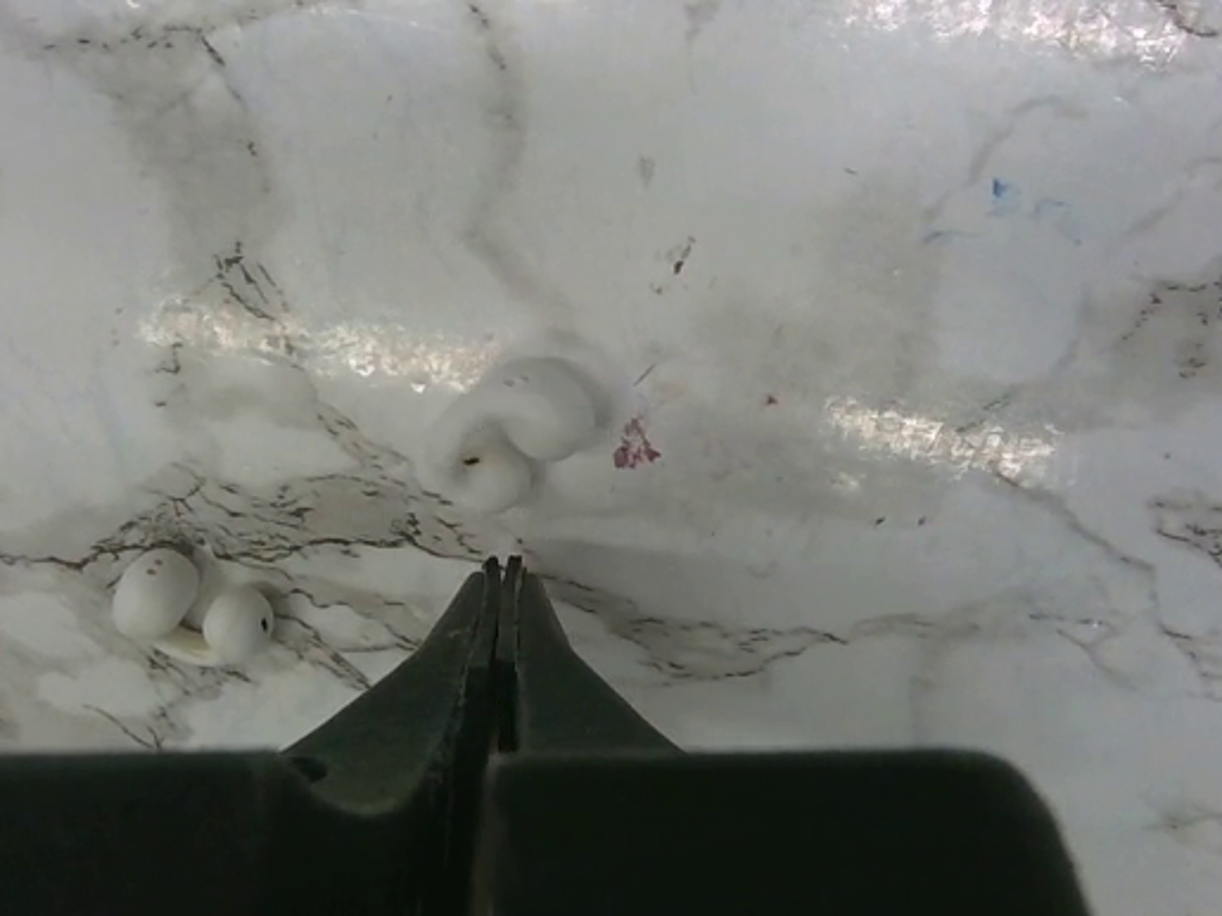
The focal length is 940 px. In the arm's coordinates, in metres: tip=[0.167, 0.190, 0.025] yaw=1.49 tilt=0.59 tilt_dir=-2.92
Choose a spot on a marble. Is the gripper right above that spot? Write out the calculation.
Marble: pixel (898, 202)
Spot straight below the gripper: (523, 563)
Offset right in the picture ≈ 0.055 m
Offset up in the picture ≈ 0.061 m
Picture right, in the arm's axes = (cos(yaw), sin(yaw)) = (cos(1.49), sin(1.49)) = (0.081, 0.997)
Picture up, in the arm's axes = (-sin(yaw), cos(yaw)) = (-0.997, 0.081)
Move = offset right × picture right + offset up × picture up = 0.055 × (0.081, 0.997) + 0.061 × (-0.997, 0.081) = (-0.056, 0.060) m
Goal = tip + move = (0.167, 0.190) + (-0.056, 0.060) = (0.111, 0.250) m
Distance to move = √((-0.056)² + 0.060²) = 0.082 m
Lined up (within 0.02 m)? 0.082 ≥ 0.02, so no
